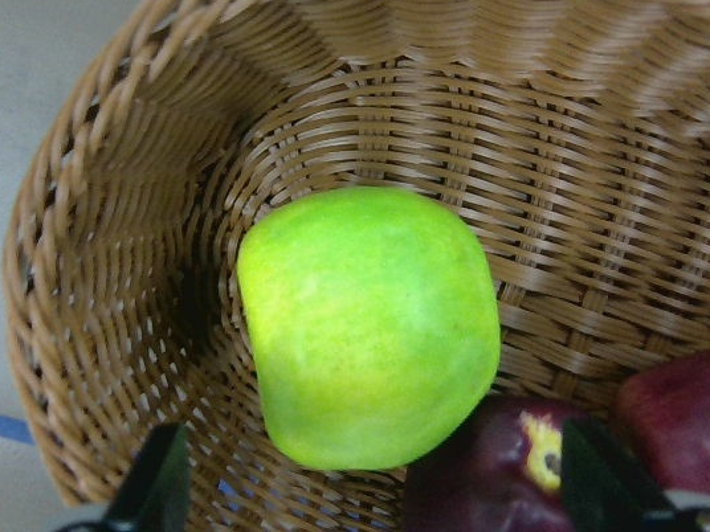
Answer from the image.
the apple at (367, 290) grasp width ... 73 millimetres
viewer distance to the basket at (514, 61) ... 211 millimetres
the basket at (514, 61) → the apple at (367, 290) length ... 102 millimetres
